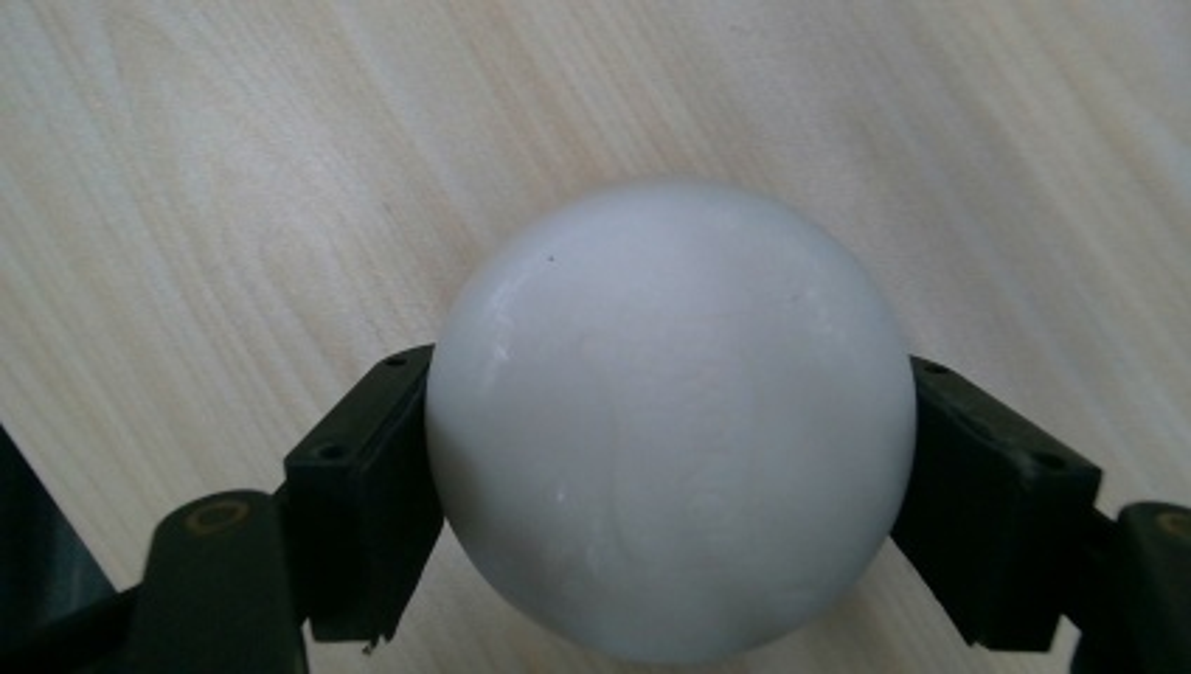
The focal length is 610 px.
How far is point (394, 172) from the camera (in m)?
0.122
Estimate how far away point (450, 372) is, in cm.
7.6
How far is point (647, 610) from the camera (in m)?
0.073
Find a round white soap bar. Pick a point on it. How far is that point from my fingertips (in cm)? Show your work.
Where the fingertips would meet: pixel (642, 372), depth ≈ 11.2 cm
Round white soap bar: pixel (672, 400), depth ≈ 7.0 cm
Forward = object depth − fingertip depth = 7.0 − 11.2 = -4.2 cm
Right of the fingertips ≈ 0.0 cm
Down from the fingertips ≈ 0.1 cm
Total distance = √(forward² + right² + down²) = √((-4.2)² + 0.0² + 0.1²) = 4.2 cm
